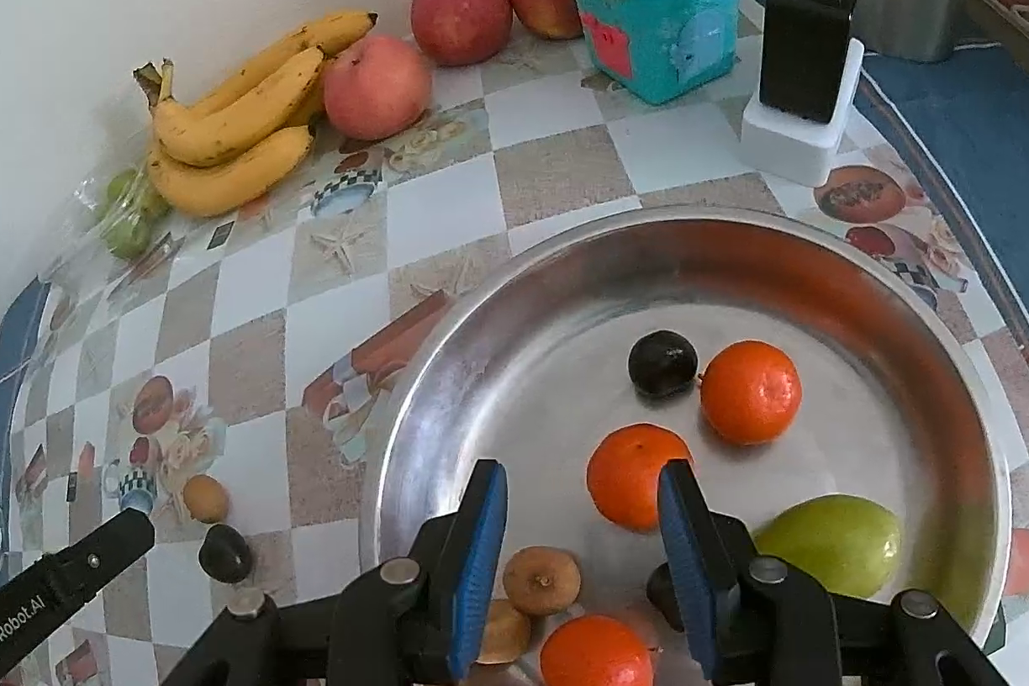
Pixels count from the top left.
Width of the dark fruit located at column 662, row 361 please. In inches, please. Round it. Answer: 1 inch.
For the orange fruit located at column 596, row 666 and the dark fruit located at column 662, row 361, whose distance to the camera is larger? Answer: The dark fruit.
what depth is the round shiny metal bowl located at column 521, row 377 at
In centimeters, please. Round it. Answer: 21 centimeters.
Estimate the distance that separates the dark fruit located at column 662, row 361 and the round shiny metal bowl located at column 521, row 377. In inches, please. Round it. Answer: 2 inches.
